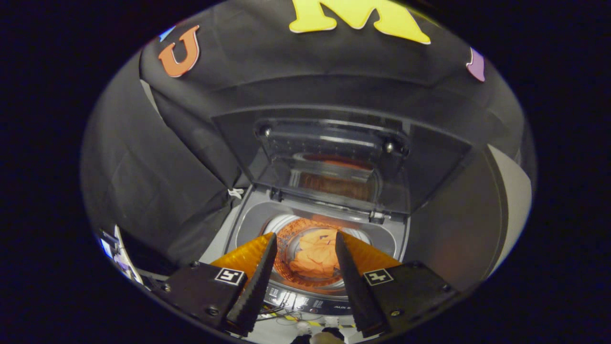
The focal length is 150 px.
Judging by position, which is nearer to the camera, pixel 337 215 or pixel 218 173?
pixel 337 215

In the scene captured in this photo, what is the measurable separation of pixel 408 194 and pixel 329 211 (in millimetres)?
161

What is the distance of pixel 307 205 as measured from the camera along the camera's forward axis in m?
0.32

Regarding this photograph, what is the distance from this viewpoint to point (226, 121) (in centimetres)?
19.0

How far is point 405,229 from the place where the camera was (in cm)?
24.5

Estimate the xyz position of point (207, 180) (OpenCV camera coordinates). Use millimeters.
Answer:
(-698, 50, 879)

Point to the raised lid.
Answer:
[334, 162]

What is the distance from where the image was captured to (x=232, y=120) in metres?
0.19

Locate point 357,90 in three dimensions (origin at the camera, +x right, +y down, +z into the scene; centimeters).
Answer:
(14.4, -28.8, 38.1)

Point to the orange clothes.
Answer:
[317, 255]

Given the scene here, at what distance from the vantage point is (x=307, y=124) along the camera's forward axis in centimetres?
16.6

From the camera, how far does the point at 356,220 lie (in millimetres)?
288

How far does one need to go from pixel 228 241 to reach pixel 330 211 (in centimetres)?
24.1

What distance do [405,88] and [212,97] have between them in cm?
71.3

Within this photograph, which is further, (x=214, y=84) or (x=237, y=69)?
(x=214, y=84)

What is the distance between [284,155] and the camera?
21.7 cm

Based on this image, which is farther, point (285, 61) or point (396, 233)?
point (285, 61)

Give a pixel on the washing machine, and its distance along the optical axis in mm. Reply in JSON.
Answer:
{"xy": [248, 224], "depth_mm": 312}

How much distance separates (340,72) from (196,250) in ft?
5.72

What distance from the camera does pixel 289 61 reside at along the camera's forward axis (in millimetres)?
322
